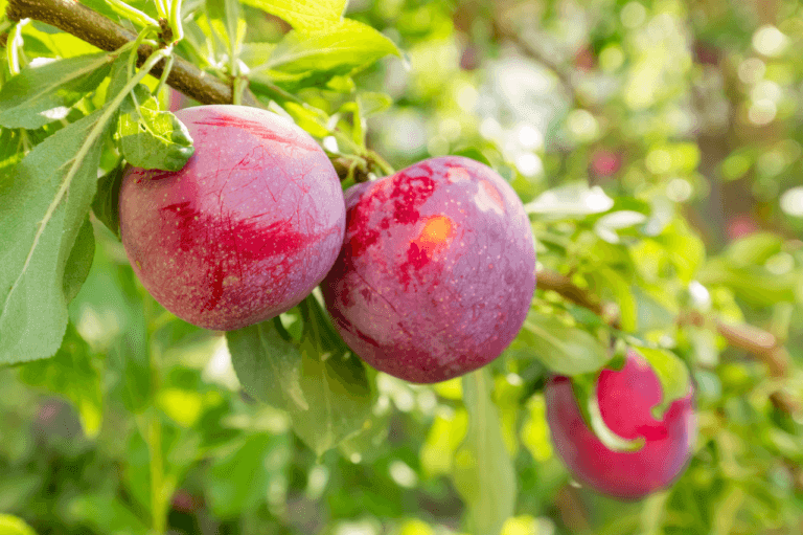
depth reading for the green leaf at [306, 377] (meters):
0.187
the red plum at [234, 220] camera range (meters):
0.144
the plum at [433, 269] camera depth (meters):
0.164
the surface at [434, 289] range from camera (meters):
0.164
